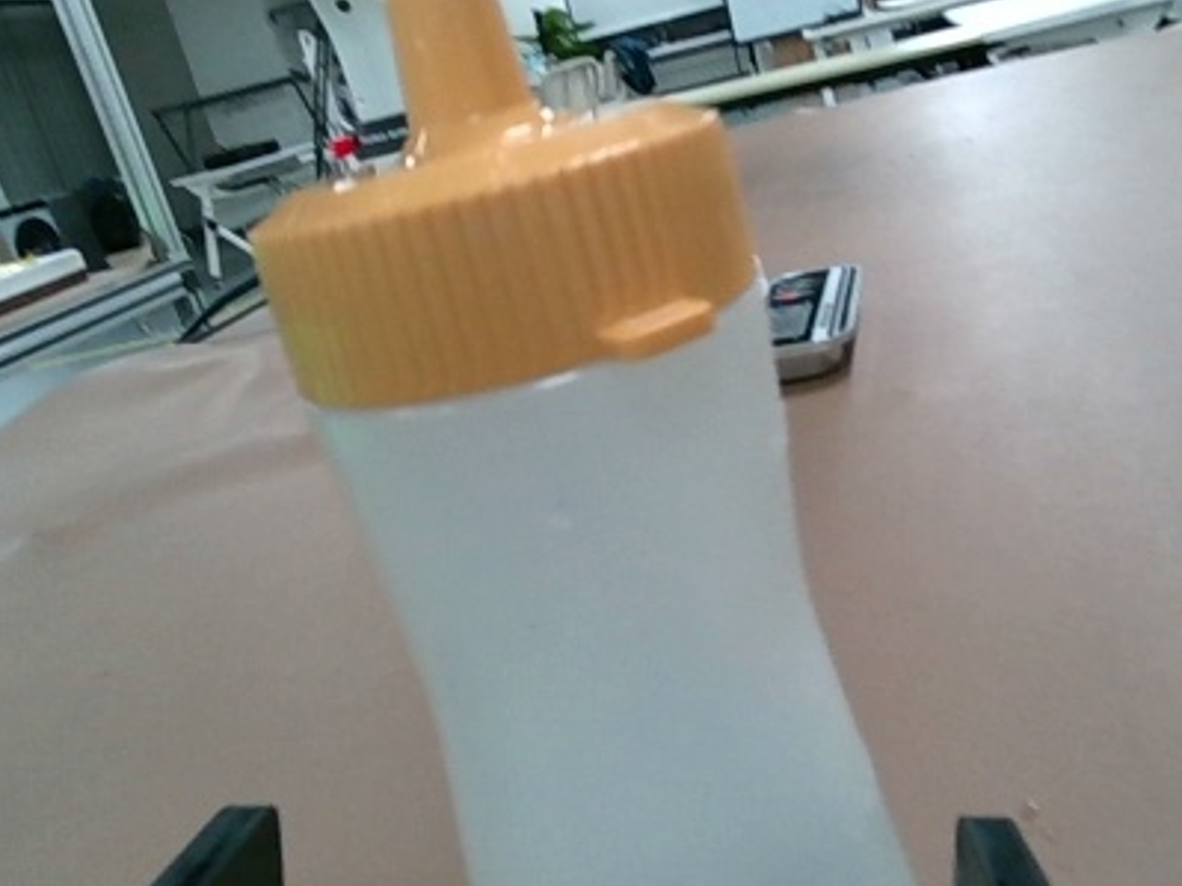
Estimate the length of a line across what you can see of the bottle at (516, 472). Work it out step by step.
Physical span: about 4.5 cm
Endpoints: (359, 516), (776, 402)
Span in pixels = sqrt((776 - 359)^2 + (516 - 402)^2) = 432 px
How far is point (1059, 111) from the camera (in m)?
1.137
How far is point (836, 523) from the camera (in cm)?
38.6
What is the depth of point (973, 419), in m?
0.445
